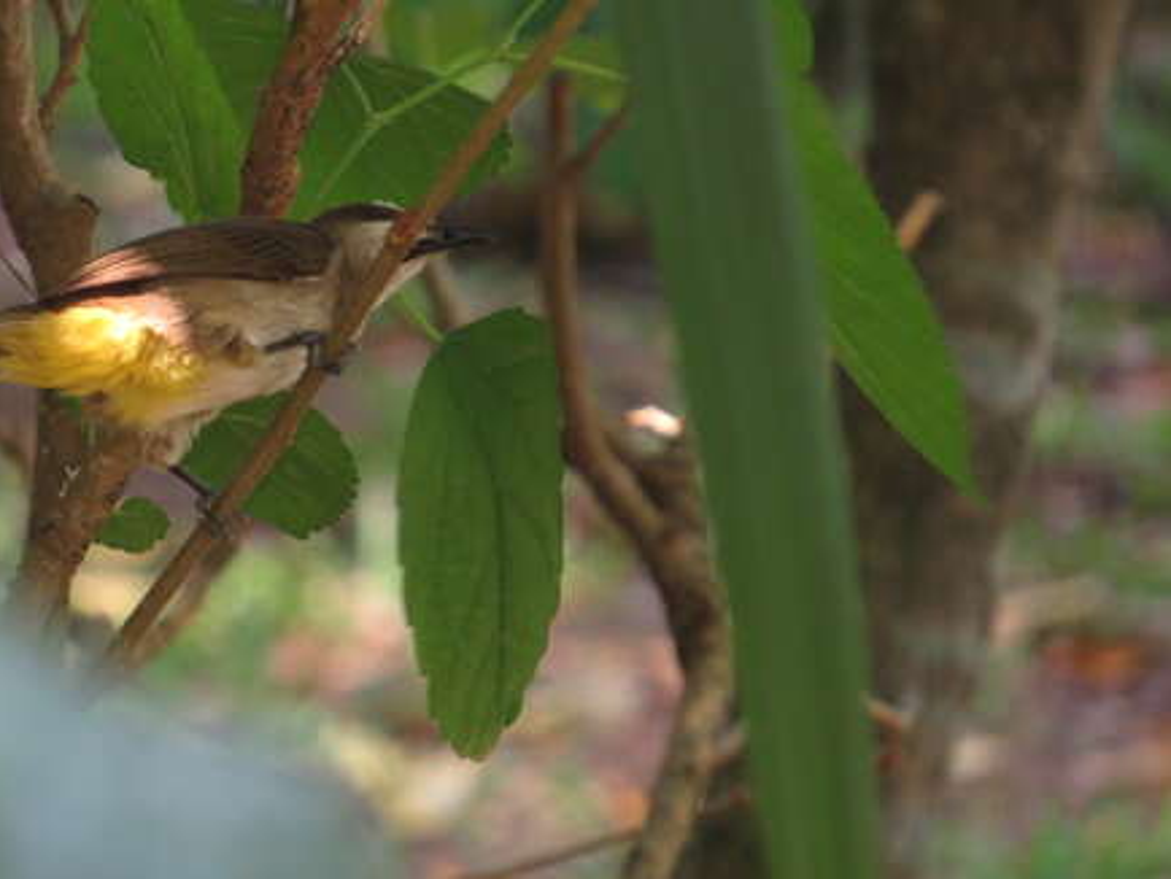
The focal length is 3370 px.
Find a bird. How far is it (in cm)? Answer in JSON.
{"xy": [157, 322], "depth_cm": 100.2}
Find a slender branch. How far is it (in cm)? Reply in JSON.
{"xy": [567, 341], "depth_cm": 113.3}
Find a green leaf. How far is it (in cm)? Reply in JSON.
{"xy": [481, 521], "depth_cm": 80.4}
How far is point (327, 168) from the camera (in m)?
0.864
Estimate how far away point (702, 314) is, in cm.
50.4
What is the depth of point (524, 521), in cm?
80.3
